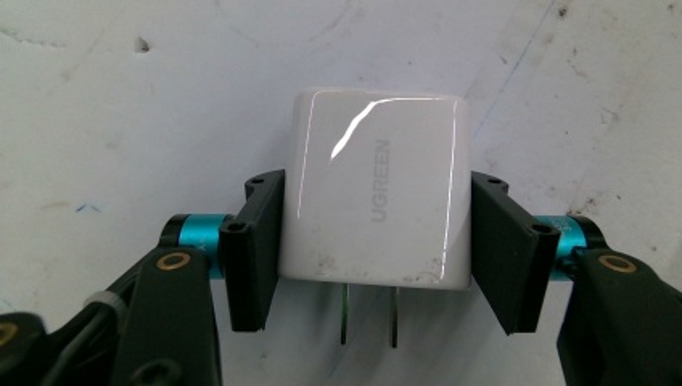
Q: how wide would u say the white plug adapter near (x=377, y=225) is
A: 43 mm
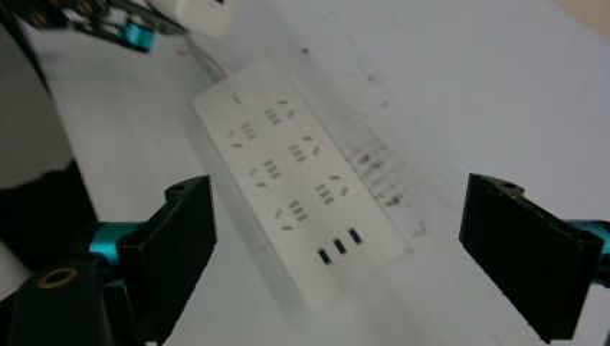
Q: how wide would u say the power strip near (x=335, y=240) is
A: 85 mm
